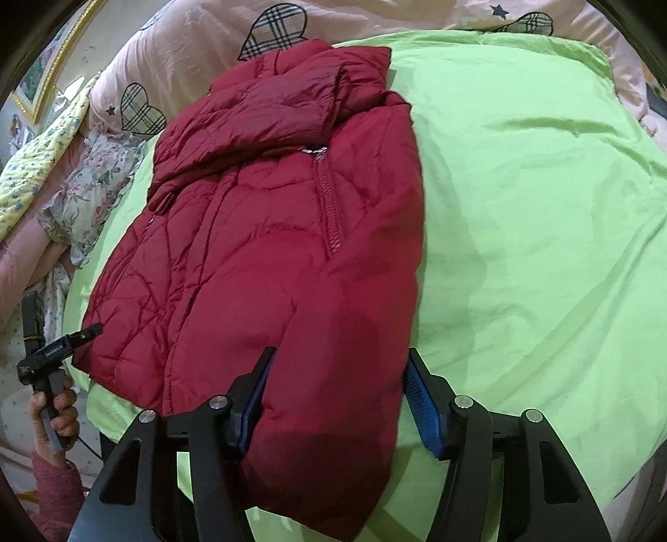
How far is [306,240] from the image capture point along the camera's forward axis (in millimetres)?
190

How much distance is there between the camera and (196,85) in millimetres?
439

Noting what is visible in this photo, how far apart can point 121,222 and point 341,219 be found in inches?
24.40

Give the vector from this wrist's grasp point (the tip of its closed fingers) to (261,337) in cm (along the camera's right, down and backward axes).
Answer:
(-4.9, -0.2, -2.7)

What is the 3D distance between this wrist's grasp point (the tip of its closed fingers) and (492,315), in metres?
0.09

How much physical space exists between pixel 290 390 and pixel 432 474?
10.2 cm

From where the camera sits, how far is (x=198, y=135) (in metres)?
0.30

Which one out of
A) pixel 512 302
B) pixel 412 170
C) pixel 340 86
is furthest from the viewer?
pixel 340 86

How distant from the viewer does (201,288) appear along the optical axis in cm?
20.0

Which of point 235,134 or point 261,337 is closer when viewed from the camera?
point 261,337

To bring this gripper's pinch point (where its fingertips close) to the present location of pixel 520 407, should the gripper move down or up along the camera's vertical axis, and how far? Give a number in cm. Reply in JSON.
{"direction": "down", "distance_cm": 3.4}

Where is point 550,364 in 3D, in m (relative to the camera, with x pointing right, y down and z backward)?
(0.129, 0.049, -0.109)

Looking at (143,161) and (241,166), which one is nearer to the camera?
(241,166)

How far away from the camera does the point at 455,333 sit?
0.452 feet

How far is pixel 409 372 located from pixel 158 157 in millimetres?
488

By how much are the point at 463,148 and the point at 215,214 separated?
0.869 feet

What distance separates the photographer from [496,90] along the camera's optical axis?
0.22 meters

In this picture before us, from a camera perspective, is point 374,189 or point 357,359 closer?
point 357,359

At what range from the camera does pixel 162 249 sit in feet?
0.89

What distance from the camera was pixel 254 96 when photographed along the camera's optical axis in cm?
27.6

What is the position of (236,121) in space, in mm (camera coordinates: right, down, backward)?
(-131, -212, -269)

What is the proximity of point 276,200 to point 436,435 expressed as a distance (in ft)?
0.70

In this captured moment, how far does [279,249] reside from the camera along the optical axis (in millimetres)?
191

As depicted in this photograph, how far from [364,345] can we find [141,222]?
1.425 feet

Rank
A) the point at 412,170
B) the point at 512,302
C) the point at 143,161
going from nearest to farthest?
the point at 512,302
the point at 412,170
the point at 143,161

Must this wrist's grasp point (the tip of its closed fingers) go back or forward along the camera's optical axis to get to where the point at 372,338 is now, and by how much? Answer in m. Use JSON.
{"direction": "back", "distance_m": 0.030}

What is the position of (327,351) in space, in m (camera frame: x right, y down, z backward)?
(-0.003, 0.024, -0.088)
